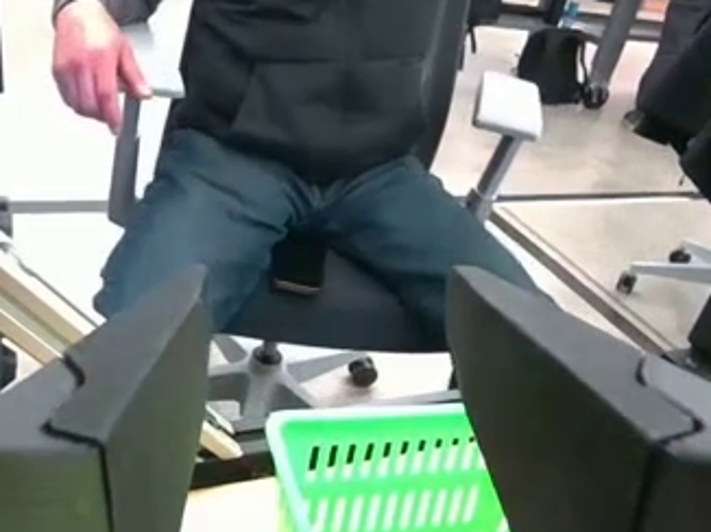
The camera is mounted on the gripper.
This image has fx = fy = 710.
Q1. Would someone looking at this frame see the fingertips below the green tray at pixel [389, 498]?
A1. No

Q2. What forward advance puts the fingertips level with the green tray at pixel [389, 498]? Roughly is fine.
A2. 0.13 meters

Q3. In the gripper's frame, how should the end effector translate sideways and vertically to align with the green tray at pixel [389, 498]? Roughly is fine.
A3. 0.04 meters to the right, 0.17 meters down

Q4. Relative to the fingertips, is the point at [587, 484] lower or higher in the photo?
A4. Lower

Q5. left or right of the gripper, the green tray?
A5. Right

